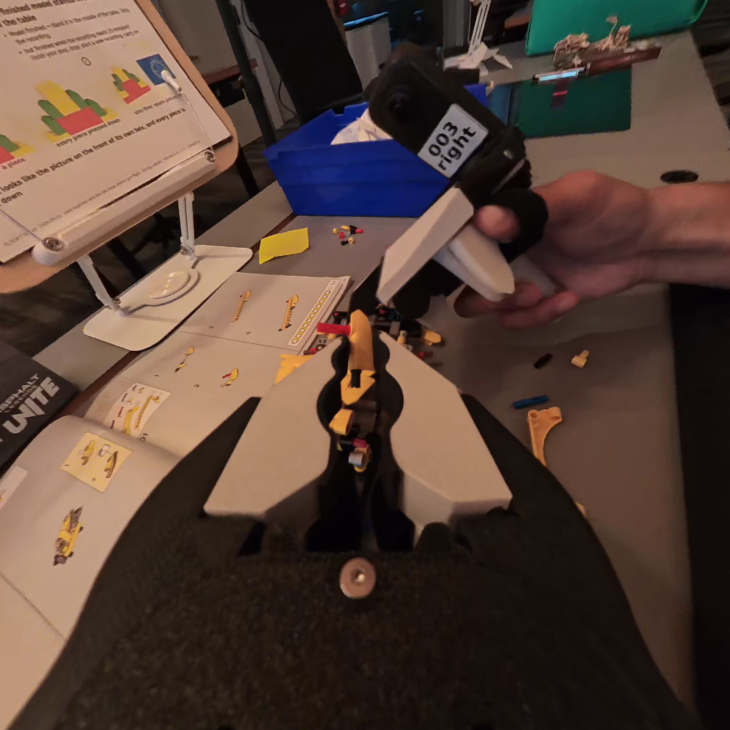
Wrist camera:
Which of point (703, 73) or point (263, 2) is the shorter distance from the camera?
point (703, 73)
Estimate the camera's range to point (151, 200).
around 12.6 inches
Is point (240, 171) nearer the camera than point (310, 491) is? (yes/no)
no
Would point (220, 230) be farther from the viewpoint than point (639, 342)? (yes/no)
yes
